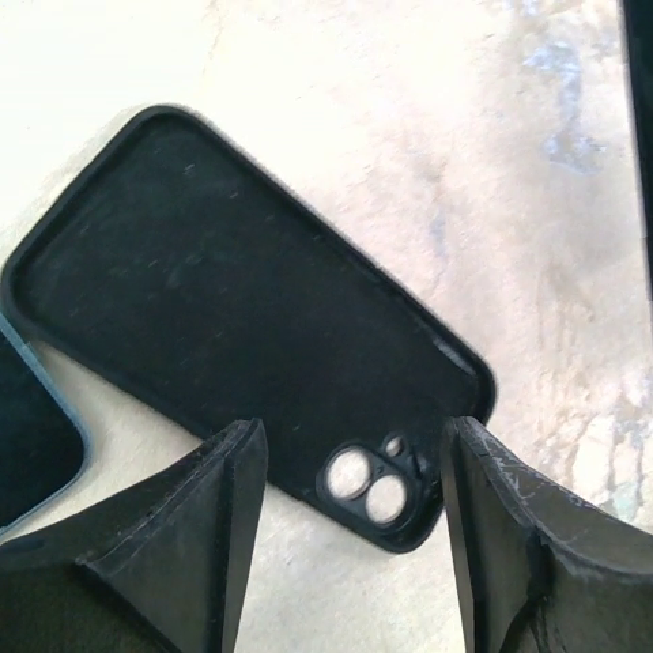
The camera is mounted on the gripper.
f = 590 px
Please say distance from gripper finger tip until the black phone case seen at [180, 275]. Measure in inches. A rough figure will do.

3 in.

